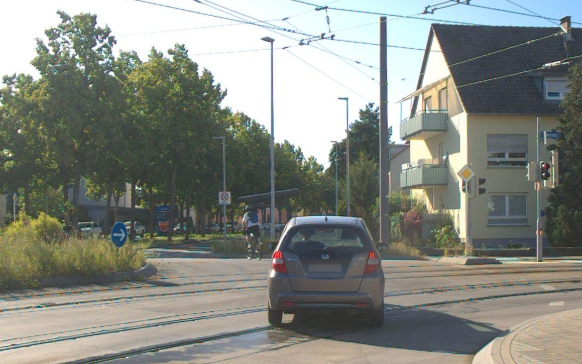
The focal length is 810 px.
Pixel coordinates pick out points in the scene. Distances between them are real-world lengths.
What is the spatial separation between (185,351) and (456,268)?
14.8 meters

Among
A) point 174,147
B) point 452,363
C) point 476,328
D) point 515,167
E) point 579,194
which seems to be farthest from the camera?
point 174,147

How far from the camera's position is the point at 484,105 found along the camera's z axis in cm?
3995

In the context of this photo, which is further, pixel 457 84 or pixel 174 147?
pixel 174 147

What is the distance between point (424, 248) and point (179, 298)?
21256 millimetres

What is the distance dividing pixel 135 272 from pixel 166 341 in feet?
30.3

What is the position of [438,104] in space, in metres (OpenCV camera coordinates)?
(8.15, -4.09, 44.97)

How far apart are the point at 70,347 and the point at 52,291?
721 cm

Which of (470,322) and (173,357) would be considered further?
(470,322)

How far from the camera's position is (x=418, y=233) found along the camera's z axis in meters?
42.8

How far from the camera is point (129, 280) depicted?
61.0 ft

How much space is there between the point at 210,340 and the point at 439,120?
34536 millimetres

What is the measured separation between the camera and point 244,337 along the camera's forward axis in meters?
10.5

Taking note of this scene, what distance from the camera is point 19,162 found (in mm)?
66758

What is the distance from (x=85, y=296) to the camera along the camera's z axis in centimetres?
1544

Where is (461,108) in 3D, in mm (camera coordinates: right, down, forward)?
(8544, -3500, 40698)

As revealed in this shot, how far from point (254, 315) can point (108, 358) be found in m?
4.17

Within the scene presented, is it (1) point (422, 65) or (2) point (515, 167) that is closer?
(2) point (515, 167)

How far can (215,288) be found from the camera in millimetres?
17135

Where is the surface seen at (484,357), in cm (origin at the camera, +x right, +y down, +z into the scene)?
(207, 179, 860)

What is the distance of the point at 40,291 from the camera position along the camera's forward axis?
16.4 m

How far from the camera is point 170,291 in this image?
650 inches

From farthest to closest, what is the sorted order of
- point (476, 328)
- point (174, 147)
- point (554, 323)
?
point (174, 147) → point (476, 328) → point (554, 323)
